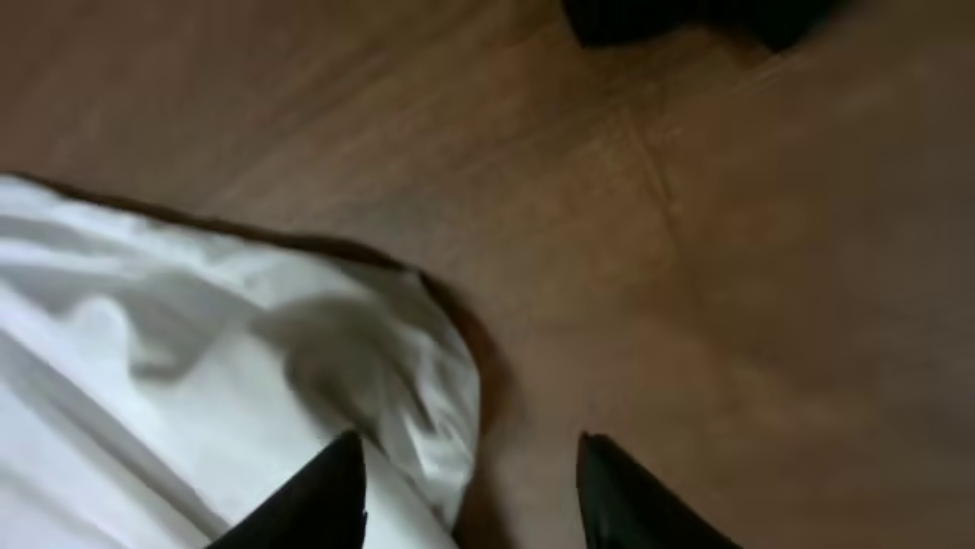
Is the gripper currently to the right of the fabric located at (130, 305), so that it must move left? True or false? true
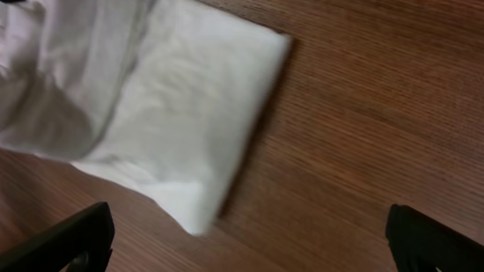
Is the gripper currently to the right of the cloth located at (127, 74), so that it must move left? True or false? true
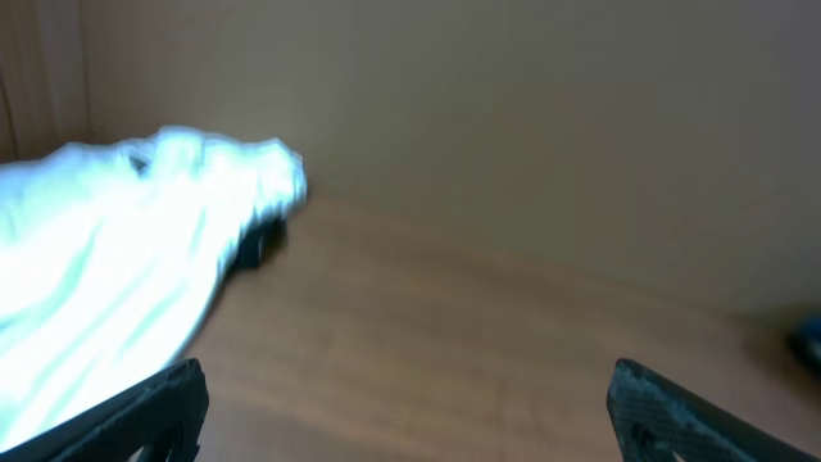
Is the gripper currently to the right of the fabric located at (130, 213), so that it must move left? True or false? true
